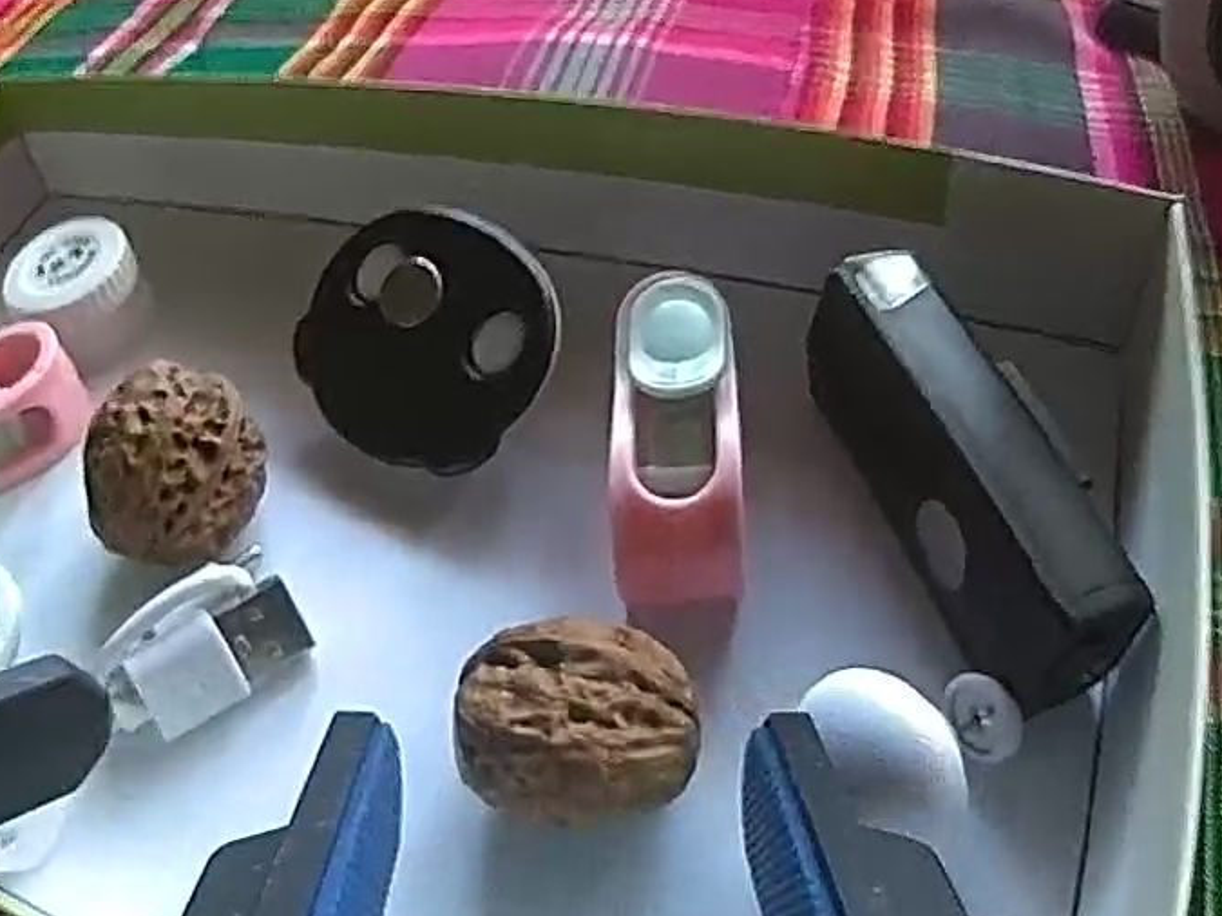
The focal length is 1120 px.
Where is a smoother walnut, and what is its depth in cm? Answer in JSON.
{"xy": [574, 714], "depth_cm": 12.6}
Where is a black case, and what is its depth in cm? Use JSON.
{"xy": [969, 466], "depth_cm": 13.5}
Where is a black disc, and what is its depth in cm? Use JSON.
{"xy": [429, 339], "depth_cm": 17.4}
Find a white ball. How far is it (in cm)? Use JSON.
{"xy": [887, 746], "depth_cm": 12.4}
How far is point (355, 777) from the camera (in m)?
0.10
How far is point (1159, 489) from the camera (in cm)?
13.6
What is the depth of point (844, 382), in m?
0.16
